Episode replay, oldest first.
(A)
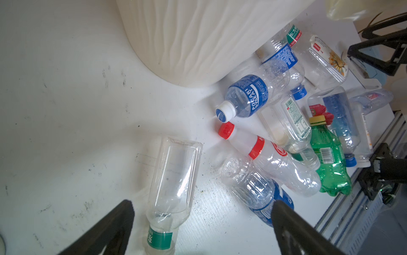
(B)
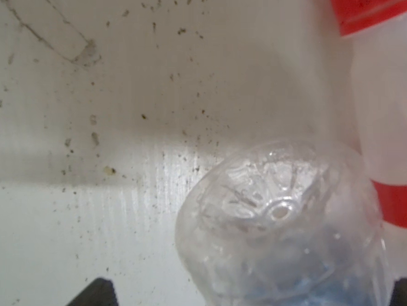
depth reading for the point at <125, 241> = 14.3cm
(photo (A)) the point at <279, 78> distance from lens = 26.6cm
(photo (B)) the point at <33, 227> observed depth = 14.3cm
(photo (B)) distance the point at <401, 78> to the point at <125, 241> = 12.2cm
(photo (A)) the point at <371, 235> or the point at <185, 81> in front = the point at <185, 81>
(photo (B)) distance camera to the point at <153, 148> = 12.5cm
